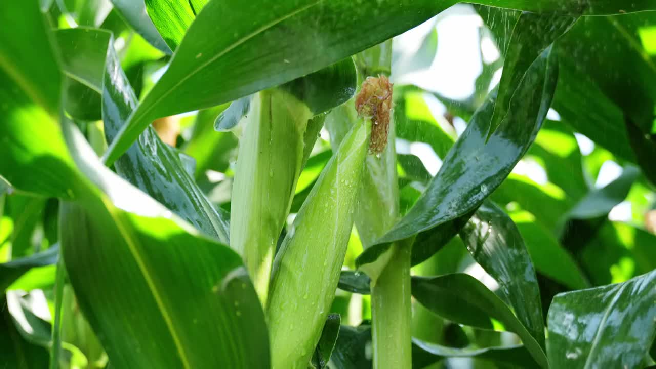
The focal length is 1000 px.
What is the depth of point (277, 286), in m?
0.80
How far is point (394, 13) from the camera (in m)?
0.76
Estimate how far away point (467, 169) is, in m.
0.96
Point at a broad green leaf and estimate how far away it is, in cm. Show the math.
Location: (156, 280)
Endpoints: (65, 128), (264, 366)
Span in the image = √((264 − 65)² + (366 − 128)²) = 310 px
Actual span ≈ 21.0 cm
Distance = focal length × actual span ÷ span in the image = 1000 × 21.0 ÷ 310 = 67.7 cm
